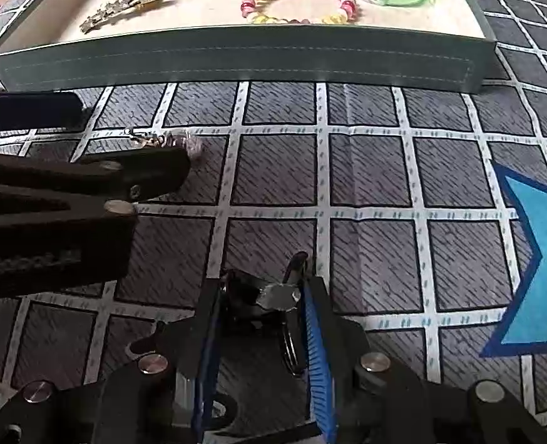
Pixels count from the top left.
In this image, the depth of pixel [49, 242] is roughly 8cm.
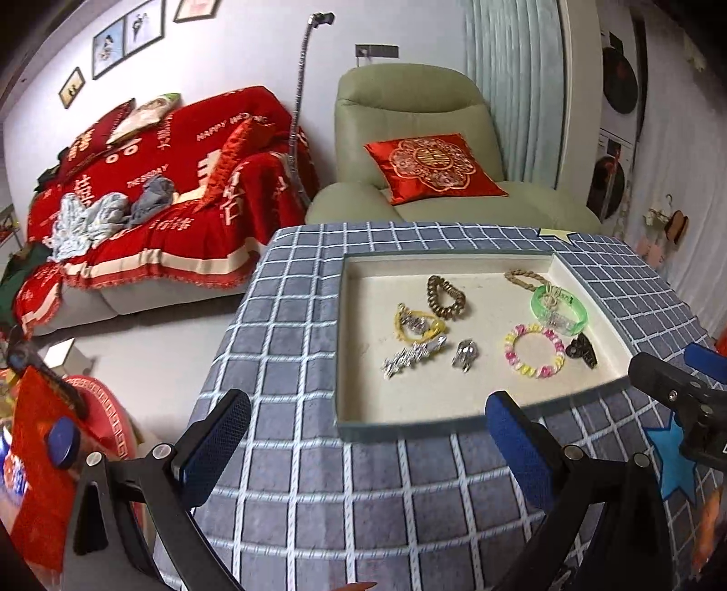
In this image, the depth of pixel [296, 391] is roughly 22cm.
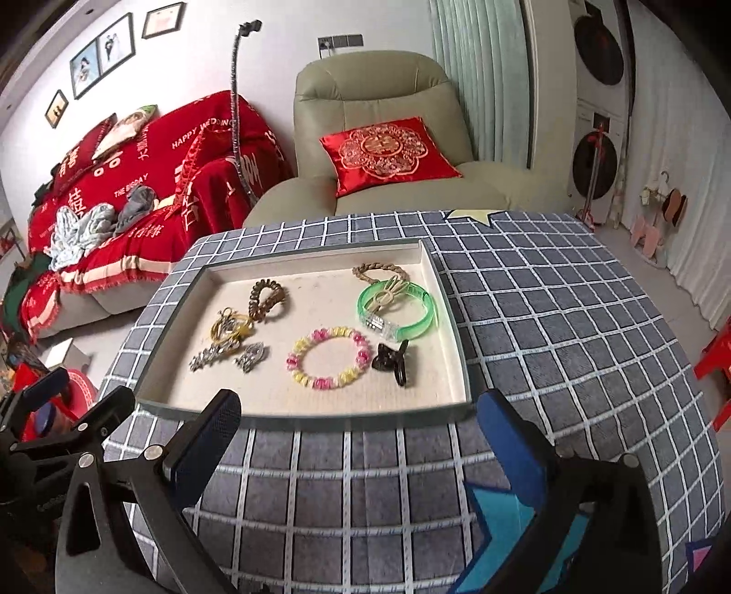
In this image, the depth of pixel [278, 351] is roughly 26cm.
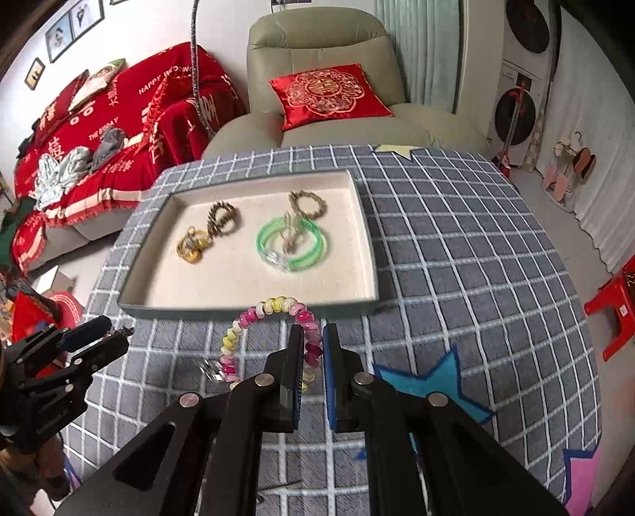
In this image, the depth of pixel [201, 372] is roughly 21cm.
